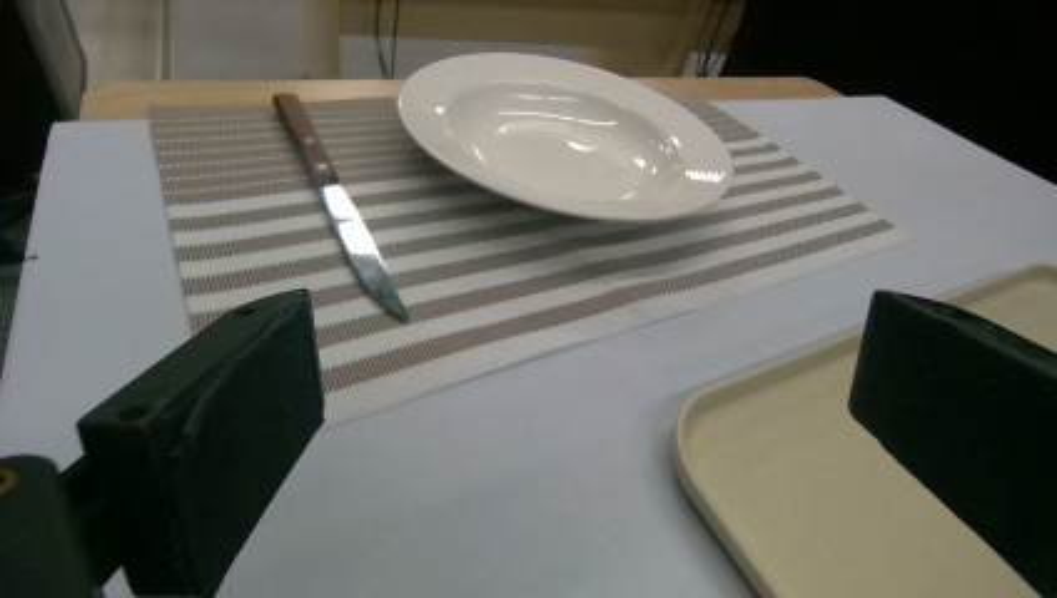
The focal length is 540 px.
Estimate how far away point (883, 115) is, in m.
0.595
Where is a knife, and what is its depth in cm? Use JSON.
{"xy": [340, 205], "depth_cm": 28.4}
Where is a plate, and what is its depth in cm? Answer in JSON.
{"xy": [562, 130], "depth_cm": 38.9}
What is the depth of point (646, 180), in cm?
35.0
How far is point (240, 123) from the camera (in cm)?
33.4
